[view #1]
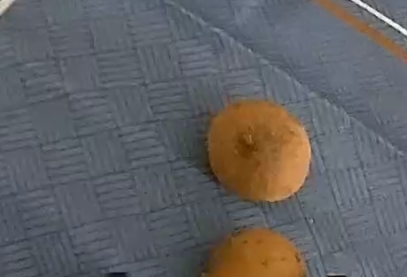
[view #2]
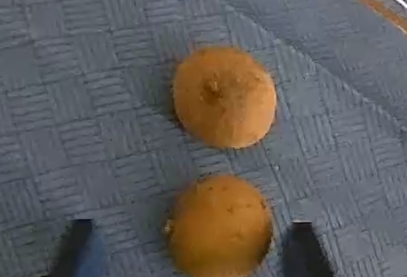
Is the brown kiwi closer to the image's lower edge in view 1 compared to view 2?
yes
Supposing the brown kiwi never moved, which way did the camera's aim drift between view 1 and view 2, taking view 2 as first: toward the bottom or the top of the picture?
the top
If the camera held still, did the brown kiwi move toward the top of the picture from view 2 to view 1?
no
